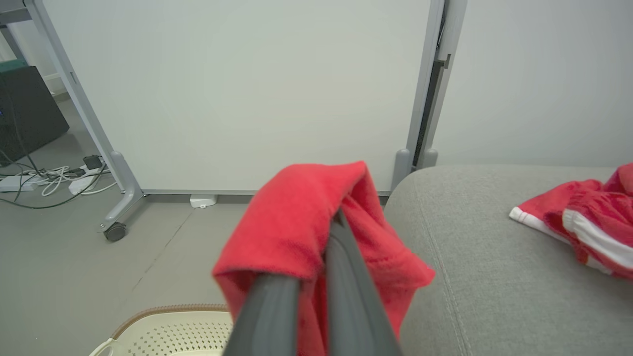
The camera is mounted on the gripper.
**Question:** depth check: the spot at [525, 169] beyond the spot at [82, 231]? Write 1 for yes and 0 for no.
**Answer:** 0

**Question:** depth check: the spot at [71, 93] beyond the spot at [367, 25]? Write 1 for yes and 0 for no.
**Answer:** 1

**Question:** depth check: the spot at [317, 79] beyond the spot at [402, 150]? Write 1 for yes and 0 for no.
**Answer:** 0

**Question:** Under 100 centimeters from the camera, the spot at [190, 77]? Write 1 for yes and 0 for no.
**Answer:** 1

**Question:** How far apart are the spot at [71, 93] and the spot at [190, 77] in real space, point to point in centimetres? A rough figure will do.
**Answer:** 40 centimeters

